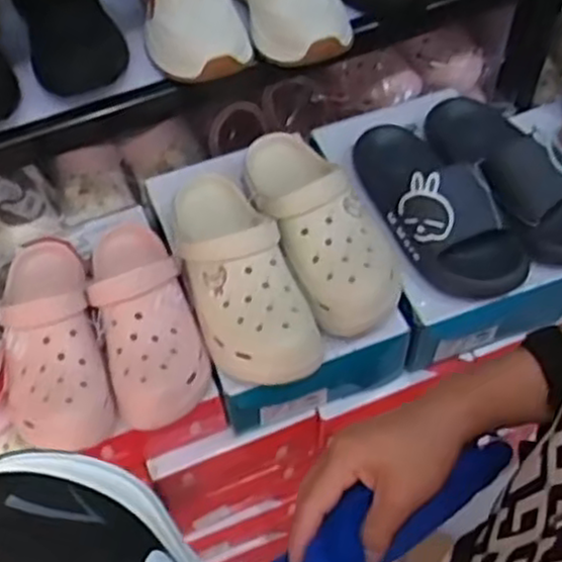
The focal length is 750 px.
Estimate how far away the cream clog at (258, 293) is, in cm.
79.0
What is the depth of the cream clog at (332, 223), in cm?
80.0
